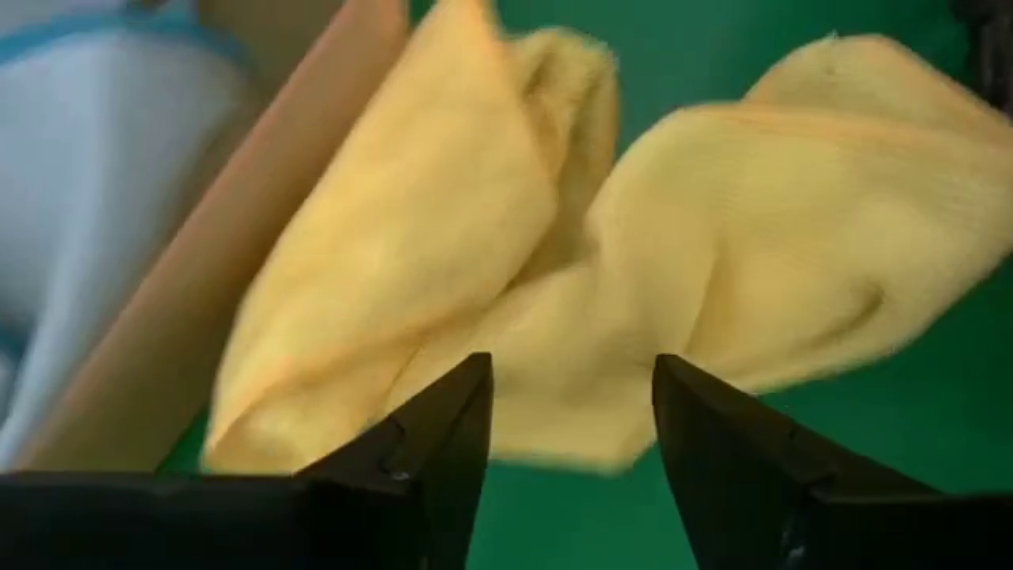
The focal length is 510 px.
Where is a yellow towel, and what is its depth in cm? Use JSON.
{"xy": [793, 222], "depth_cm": 11.7}
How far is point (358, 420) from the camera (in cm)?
12.3
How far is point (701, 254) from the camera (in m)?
0.124
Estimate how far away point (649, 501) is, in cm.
16.4
